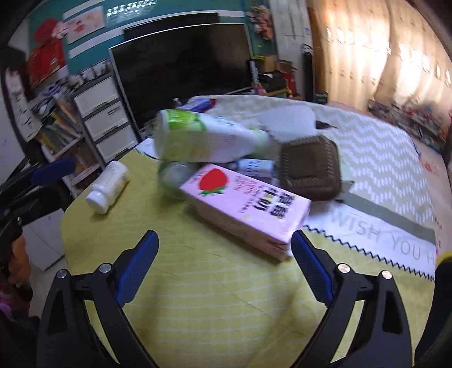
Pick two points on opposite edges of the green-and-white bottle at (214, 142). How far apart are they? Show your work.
Physical size ≈ 5.3 cm
Edges: (214, 162), (216, 116)
Apparent size = √((216 − 214)² + (162 − 116)²) = 46 px
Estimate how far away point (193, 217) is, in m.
0.198
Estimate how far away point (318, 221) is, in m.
0.161
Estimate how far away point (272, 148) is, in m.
0.220
